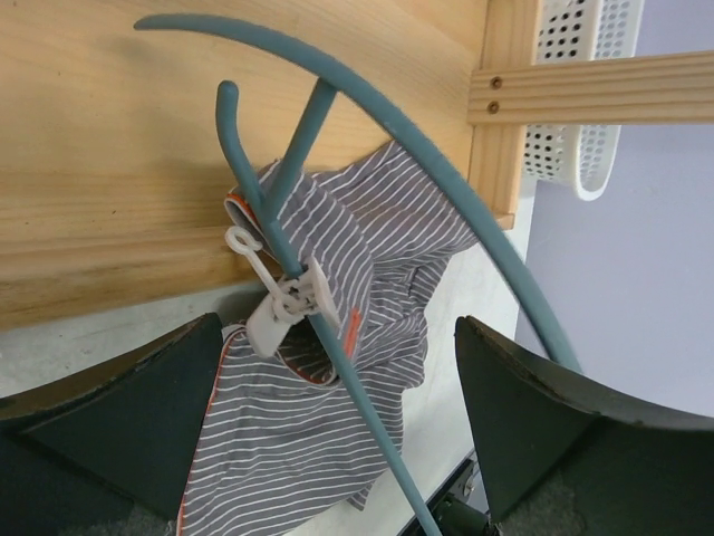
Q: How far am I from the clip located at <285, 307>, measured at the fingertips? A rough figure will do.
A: 2 cm
